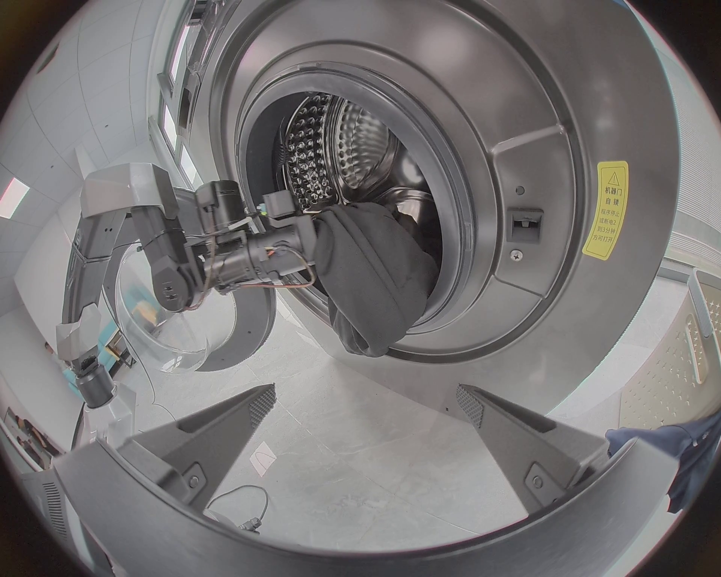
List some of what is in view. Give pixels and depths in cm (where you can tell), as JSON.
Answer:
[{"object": "black garment", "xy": [372, 278], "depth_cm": 16.9}, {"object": "yellow sticker", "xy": [611, 209]}]

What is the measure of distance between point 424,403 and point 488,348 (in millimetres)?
333

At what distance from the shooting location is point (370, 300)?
169mm

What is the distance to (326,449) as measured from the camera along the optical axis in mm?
414

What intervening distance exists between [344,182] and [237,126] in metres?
0.374

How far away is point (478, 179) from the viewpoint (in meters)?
0.093

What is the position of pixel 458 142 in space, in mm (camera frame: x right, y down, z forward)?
(54, -81, 85)

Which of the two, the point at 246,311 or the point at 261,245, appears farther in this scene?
the point at 246,311

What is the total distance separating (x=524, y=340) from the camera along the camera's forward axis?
0.134 metres

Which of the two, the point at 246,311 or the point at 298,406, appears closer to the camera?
the point at 246,311

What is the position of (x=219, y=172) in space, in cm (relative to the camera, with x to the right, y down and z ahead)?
(-24.2, -19.6, 25.6)

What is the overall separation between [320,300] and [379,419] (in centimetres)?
34.7

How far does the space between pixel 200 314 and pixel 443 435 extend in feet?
1.825

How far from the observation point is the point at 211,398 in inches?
26.40

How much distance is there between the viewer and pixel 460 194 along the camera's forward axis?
104 mm

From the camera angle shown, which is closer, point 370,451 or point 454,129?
point 454,129

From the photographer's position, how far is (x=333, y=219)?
0.183m

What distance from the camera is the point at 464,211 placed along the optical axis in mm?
110
